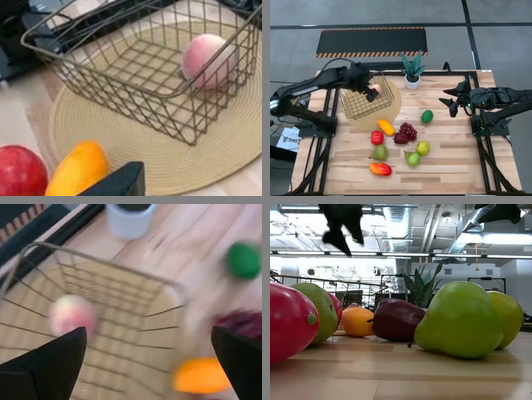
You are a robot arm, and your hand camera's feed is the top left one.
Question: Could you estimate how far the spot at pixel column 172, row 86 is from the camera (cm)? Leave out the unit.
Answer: 60.3

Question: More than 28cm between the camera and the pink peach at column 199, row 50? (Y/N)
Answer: Y.

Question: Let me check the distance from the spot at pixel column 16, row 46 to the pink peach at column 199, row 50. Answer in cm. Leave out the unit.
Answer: 34.4

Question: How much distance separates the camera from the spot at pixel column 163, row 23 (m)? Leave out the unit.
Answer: 0.734

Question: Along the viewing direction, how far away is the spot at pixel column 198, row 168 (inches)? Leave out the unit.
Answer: 18.7

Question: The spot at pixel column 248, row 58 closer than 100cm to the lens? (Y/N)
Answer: Y.

